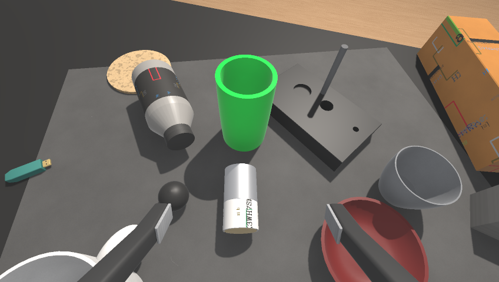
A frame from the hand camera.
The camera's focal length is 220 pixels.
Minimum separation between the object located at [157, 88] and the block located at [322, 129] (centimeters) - 9 centimeters
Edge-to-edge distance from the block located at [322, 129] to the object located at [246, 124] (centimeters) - 2 centimeters
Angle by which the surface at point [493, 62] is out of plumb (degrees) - 90 degrees
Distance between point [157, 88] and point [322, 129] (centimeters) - 19 centimeters
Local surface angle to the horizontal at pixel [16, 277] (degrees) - 88 degrees
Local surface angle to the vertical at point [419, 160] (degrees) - 9 degrees
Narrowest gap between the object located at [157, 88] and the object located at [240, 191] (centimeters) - 5 centimeters
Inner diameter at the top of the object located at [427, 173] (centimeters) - 6 centimeters
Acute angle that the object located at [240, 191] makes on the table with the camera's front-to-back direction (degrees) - 6 degrees
